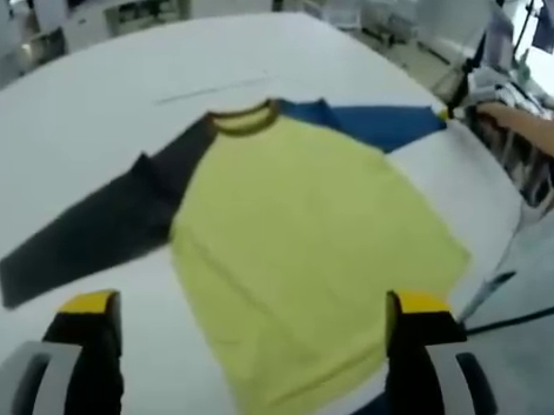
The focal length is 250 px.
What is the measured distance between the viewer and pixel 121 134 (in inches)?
14.30

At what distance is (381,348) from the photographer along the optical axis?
235mm

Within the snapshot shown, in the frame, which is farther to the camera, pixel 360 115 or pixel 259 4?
pixel 259 4

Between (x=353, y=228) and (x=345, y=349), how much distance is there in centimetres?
15.2

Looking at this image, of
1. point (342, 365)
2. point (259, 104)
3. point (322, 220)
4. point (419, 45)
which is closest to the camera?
point (342, 365)

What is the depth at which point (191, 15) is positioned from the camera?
164.7 cm

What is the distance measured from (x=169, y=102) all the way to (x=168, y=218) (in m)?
0.266

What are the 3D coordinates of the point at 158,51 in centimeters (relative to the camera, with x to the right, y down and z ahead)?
(-33.9, -45.4, 56.3)

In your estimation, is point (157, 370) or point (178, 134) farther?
point (178, 134)

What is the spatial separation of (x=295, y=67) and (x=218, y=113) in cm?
28.2

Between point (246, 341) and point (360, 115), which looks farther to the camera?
point (360, 115)

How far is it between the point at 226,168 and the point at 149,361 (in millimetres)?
268

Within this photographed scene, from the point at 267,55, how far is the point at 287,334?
63.2 centimetres

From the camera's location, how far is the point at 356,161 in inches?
15.02

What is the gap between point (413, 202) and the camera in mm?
352

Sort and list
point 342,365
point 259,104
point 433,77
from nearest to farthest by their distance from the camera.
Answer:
point 342,365 → point 259,104 → point 433,77

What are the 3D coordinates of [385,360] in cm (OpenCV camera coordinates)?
(12.7, 17.6, 22.7)

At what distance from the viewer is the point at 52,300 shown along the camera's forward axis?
0.201m

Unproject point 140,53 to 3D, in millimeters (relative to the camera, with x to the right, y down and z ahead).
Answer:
(-398, -455, 555)

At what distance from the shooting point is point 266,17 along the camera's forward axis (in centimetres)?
82.4

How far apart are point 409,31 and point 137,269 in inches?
141.16

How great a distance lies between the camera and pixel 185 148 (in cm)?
35.3

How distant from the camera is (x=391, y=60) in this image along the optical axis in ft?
8.497
